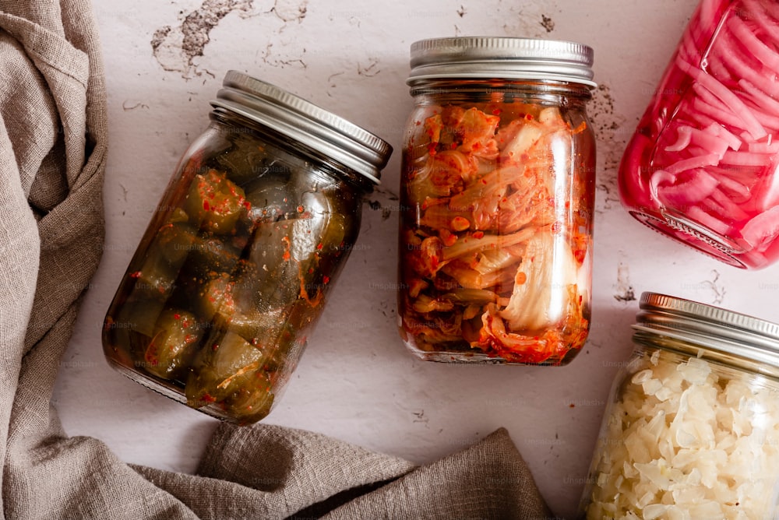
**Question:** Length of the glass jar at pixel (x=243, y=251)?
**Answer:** 5.1 inches

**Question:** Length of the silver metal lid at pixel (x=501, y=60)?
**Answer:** 2.8 inches

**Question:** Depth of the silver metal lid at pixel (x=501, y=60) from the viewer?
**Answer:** 16.4 inches

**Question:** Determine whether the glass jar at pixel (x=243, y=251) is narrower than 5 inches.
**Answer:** yes

